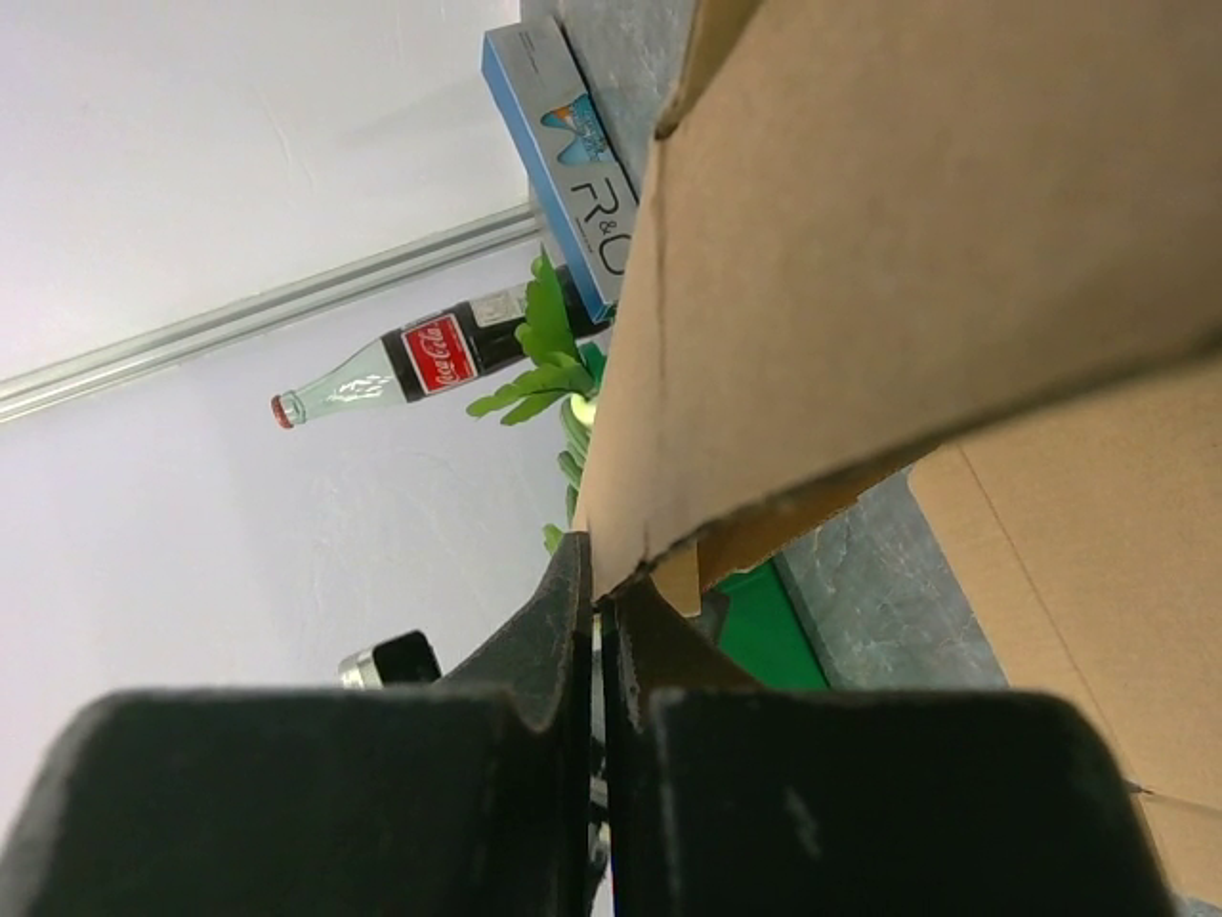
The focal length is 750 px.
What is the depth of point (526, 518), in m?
0.786
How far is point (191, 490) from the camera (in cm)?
76.5
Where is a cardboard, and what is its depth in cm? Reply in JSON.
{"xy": [1075, 514], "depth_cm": 21.6}
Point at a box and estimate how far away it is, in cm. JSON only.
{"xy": [531, 75], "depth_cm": 45.6}
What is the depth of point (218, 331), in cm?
78.2
